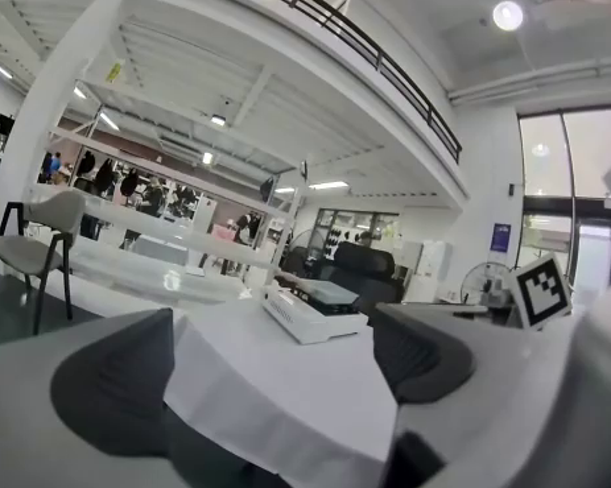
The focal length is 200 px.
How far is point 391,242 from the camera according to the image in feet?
13.07

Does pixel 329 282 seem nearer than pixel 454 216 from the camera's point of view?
Yes

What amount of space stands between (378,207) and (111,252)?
504.3 cm

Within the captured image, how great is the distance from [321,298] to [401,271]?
328.4 centimetres

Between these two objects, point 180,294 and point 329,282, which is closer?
point 329,282

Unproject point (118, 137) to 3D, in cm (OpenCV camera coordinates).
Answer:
(-479.4, -263.0, 324.8)

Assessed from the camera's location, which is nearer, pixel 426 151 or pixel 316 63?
pixel 316 63

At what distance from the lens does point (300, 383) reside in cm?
39.9

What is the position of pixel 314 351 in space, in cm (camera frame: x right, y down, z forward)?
(3.3, 31.2, 55.6)

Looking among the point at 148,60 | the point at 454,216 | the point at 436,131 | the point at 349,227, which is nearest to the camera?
the point at 148,60

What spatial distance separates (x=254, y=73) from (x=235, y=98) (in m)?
0.72

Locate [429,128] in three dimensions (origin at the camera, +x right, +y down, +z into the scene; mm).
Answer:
(1633, -1388, 2101)

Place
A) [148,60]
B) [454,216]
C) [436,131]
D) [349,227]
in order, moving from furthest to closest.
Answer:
[349,227] → [454,216] → [436,131] → [148,60]

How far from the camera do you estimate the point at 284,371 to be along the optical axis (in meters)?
0.42

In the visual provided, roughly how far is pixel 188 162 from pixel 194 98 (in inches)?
86.24

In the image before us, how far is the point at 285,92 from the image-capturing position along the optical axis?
1.96m

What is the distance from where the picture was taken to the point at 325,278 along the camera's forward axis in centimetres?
116.4

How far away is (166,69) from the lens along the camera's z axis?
1634 millimetres

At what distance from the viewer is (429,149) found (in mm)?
2317

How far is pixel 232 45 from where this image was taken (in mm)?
1083

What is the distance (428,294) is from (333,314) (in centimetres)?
320.2

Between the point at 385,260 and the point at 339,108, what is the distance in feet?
5.13

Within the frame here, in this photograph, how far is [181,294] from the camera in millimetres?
1236
